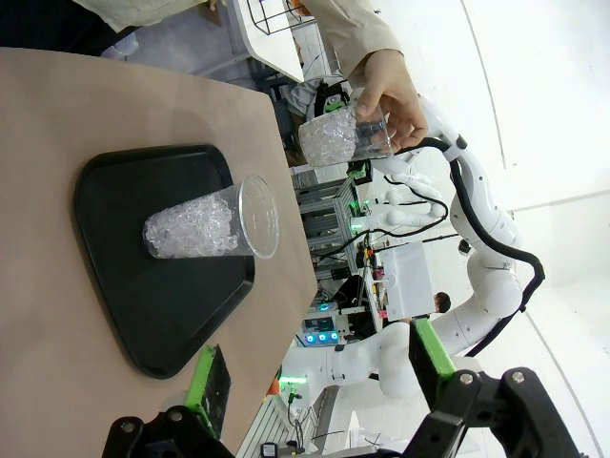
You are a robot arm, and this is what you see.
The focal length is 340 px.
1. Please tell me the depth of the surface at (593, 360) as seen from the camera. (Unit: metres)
2.436m
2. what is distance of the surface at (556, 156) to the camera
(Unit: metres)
3.343m
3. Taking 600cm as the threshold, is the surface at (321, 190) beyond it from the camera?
No
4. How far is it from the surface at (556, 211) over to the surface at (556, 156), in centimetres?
68.9cm
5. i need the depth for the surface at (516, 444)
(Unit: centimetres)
8.3cm
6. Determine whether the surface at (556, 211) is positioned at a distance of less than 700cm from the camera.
Yes
